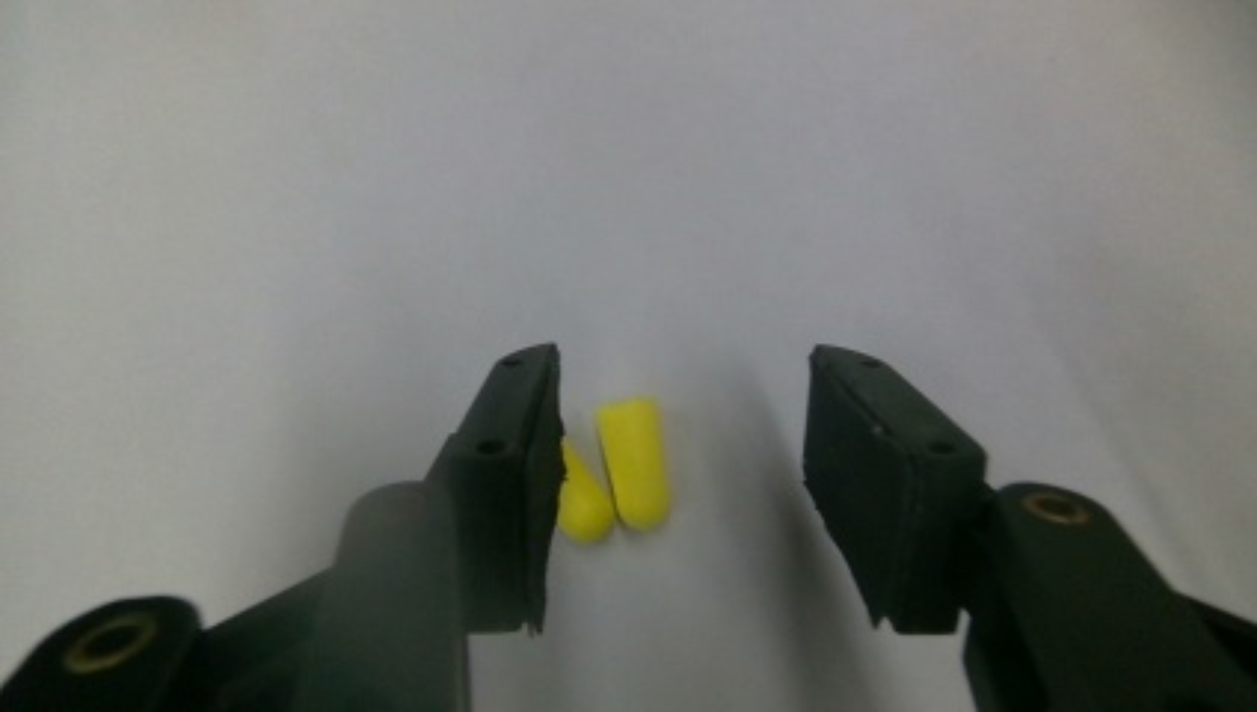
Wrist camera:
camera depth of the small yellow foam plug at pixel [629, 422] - 12.5 centimetres
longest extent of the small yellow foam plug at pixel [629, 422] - 2.4 centimetres
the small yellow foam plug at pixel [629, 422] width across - 1.0 centimetres
